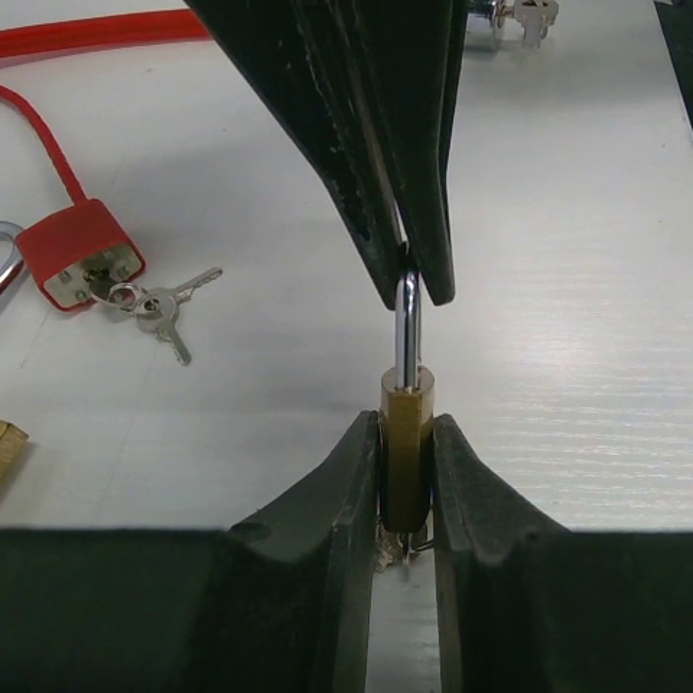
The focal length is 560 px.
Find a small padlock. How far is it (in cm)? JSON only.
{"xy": [77, 251], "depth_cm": 19.0}
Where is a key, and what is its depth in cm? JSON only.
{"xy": [158, 311], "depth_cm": 19.3}
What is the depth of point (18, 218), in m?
0.231
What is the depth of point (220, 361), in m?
0.183
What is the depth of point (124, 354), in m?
0.189
